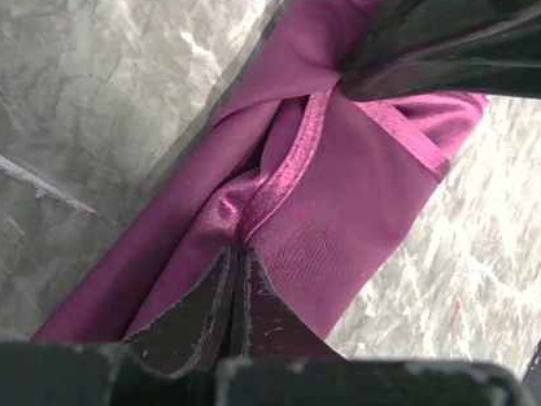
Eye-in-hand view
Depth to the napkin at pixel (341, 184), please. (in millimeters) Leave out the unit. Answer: 170
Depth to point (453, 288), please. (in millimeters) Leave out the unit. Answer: 262
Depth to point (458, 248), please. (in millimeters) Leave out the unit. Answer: 257
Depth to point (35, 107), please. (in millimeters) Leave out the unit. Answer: 118
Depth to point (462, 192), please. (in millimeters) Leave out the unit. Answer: 247
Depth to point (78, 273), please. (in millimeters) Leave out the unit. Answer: 133
